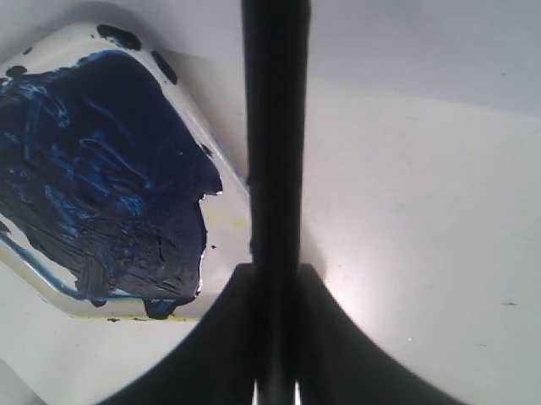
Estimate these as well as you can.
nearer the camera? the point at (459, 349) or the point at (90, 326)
The point at (459, 349)
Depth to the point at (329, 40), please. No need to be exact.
Around 139 millimetres
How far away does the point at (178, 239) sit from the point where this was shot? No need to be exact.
Around 246 millimetres
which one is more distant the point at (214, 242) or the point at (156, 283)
The point at (156, 283)
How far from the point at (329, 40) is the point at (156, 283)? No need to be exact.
Around 218 millimetres
